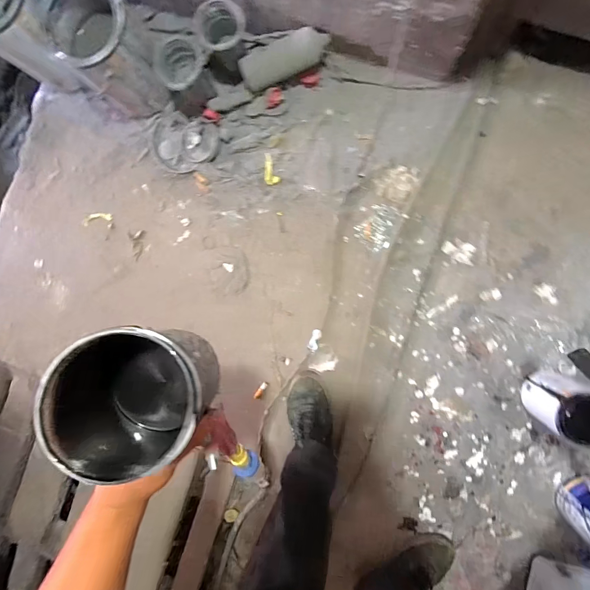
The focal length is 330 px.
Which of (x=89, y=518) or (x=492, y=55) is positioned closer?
(x=89, y=518)

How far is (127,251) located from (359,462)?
0.764m

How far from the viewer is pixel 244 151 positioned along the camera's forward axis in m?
0.768

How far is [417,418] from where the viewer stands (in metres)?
0.741

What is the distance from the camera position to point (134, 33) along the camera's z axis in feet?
2.098

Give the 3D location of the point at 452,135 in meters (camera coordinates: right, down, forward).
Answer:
(0.344, -0.347, 0.685)

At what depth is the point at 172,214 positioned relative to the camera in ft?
2.667

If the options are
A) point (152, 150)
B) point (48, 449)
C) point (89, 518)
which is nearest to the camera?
point (48, 449)

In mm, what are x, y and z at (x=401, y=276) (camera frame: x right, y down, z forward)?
(242, -41, 723)

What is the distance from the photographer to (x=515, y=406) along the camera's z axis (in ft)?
2.305

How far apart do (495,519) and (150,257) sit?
1.020 metres

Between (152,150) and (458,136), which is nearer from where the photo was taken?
(458,136)

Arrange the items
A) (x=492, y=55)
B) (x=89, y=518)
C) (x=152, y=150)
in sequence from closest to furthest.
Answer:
(x=89, y=518) → (x=492, y=55) → (x=152, y=150)

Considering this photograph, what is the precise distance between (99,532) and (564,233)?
907 mm

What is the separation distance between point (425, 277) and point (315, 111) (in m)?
0.459

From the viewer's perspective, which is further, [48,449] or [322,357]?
[322,357]

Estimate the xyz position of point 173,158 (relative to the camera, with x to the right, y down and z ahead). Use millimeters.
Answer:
(-292, -332, 797)

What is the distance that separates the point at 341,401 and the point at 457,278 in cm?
38.0

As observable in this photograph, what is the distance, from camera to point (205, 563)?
84.7 centimetres

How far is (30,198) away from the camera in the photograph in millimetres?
900

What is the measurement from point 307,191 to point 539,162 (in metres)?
0.518

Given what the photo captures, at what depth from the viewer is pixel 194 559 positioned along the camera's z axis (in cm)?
84.9

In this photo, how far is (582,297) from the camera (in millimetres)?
672
